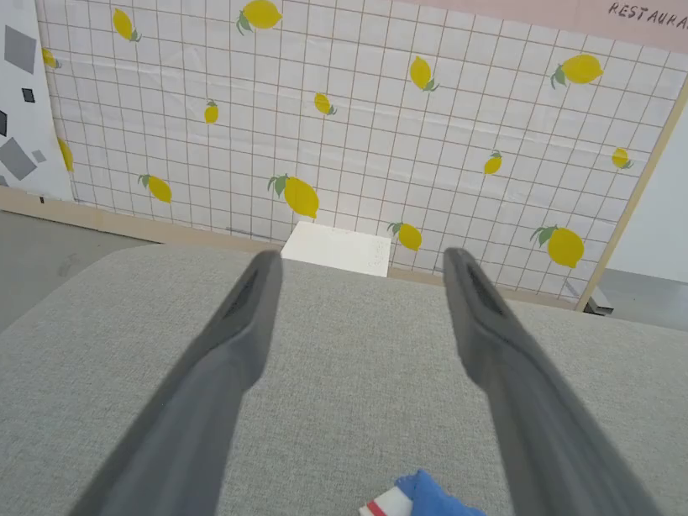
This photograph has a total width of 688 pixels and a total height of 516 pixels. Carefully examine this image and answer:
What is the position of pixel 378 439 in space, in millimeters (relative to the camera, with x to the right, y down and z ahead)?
(21, 112, 258)

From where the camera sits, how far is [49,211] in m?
1.07

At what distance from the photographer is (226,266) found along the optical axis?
1.360 ft

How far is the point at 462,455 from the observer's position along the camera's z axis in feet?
0.84

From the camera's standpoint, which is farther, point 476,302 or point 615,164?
point 615,164

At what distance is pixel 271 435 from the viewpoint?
9.95 inches

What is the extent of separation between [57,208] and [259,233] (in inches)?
21.90

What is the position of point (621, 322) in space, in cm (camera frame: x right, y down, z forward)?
(30.5, 7.1, 44.6)

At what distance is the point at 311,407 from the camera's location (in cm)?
27.3

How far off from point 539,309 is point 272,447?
315 millimetres

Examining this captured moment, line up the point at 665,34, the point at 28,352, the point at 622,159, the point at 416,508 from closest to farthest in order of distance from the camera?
the point at 416,508
the point at 28,352
the point at 665,34
the point at 622,159

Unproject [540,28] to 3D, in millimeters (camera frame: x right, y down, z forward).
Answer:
(350, -409, 693)

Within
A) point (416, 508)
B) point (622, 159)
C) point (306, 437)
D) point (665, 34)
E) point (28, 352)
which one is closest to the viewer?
point (416, 508)

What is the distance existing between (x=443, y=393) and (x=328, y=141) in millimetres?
663

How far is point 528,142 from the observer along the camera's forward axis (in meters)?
0.80

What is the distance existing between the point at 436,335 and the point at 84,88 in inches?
37.02

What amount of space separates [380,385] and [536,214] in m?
0.72

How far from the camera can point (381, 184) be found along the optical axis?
88.7 centimetres

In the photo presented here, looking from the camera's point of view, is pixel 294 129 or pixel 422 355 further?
pixel 294 129

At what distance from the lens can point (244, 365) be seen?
8.0cm

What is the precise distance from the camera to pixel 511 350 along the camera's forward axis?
76 mm

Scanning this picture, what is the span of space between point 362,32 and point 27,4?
694mm

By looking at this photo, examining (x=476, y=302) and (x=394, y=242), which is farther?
(x=394, y=242)
